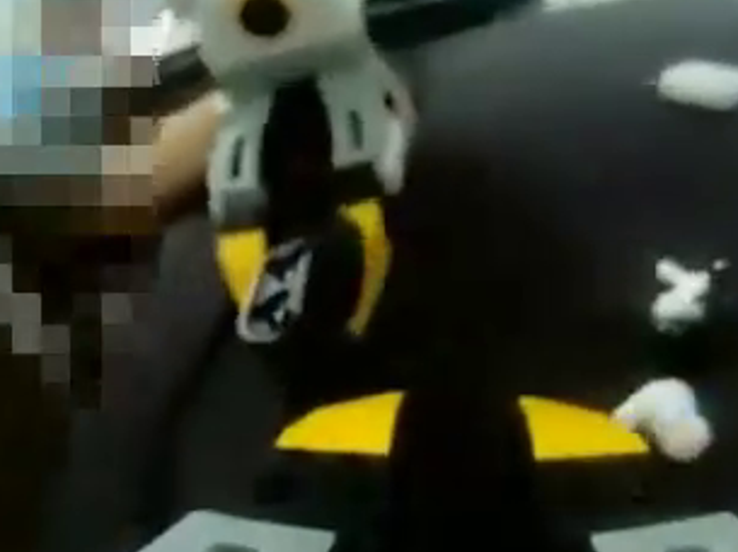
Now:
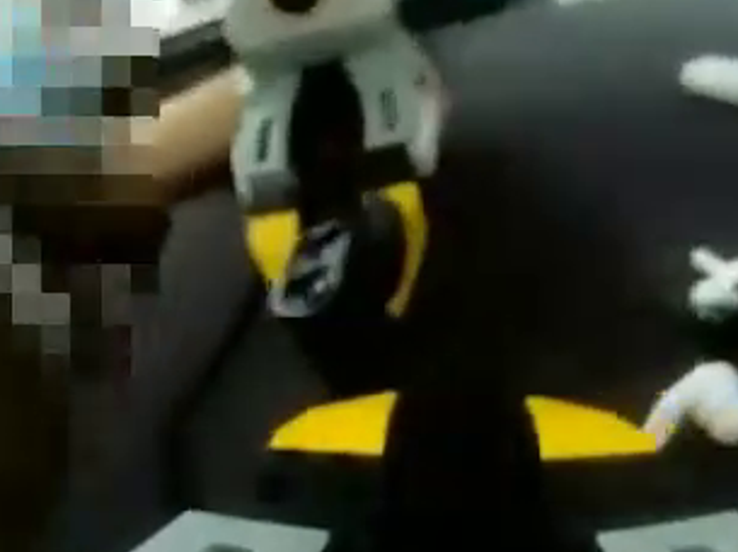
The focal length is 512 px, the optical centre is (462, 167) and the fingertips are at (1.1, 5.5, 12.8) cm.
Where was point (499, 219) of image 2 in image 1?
[469, 231]
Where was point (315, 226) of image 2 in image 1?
[282, 244]
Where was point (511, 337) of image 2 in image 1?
[494, 340]
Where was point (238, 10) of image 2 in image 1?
[211, 33]
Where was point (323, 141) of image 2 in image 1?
[294, 159]
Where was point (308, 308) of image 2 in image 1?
[271, 333]
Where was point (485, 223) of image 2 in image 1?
[455, 236]
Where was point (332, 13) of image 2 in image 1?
[304, 34]
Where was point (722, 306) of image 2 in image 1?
[681, 318]
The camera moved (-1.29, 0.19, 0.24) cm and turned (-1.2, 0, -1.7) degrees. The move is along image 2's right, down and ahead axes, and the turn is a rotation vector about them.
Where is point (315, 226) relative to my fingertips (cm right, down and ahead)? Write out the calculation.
In image 1: (282, 244)
Lens distortion: too large to triangulate
Estimated depth ~ 17.6 cm
Right of the camera ~ -5.2 cm
Down from the camera ~ 2.1 cm
Offset = (right, down, depth) - fingertips = (-5.2, 2.1, 17.6) - (1.1, 5.5, 12.8) = (-6.3, -3.4, 4.8) cm
Would the fingertips close on that exact spot? no
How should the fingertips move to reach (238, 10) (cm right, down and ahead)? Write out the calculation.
In image 1: (211, 33)
Lens distortion: too large to triangulate
Estimated depth ~ 20.7 cm
Right of the camera ~ -10.1 cm
Down from the camera ~ -7.0 cm
Offset = (right, down, depth) - fingertips = (-10.1, -7.0, 20.7) - (1.1, 5.5, 12.8) = (-11.2, -12.5, 7.9) cm
Would the fingertips close on that exact spot? no
